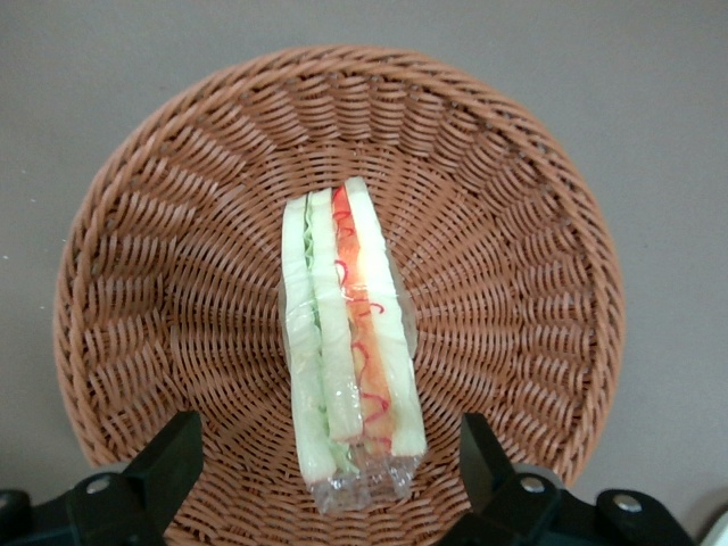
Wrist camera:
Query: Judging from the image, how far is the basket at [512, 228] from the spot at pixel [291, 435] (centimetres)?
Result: 18.3 cm
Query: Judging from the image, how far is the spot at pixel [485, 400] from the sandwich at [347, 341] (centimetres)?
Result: 14.0 cm
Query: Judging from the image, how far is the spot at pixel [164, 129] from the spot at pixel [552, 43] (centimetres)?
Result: 23.6 cm
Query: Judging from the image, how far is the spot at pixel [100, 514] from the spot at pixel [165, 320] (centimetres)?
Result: 18.4 cm
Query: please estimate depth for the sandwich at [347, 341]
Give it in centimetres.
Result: 17.5 cm
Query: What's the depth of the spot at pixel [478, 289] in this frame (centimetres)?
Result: 26.7 cm
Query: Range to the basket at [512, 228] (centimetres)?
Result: 26.1 cm
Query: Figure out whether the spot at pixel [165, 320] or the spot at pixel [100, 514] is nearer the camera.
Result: The spot at pixel [100, 514]
